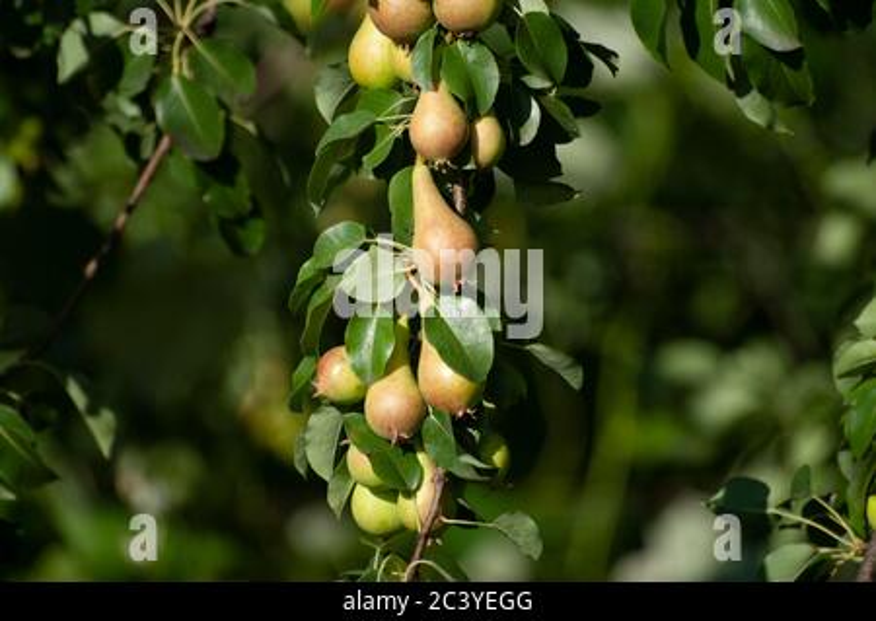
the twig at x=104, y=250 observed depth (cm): 187
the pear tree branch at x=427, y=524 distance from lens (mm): 1507
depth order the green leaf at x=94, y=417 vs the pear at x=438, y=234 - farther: green leaf
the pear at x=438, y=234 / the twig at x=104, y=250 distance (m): 0.50
